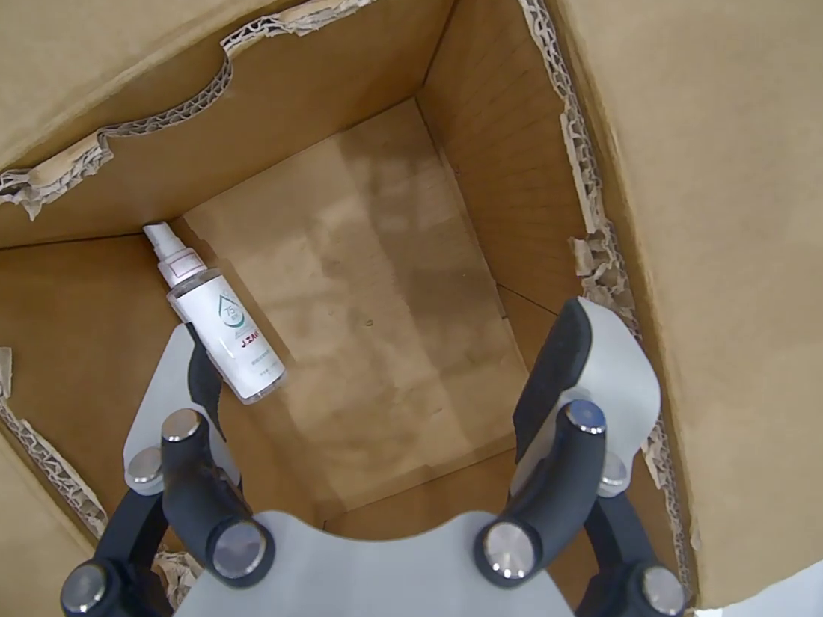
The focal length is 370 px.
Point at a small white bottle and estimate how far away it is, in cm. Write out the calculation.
Pixel: (201, 296)
Edges: (151, 224), (268, 393)
Apparent span = sqrt((268 - 151)**2 + (393 - 224)**2) = 206 px
Physical span ~ 13.3 cm
Depth = focal length * physical span / apparent span = 370 * 13.3 / 206 = 23.9 cm
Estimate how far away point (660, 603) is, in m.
0.061
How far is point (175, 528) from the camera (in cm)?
6.6
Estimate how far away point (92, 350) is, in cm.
16.8
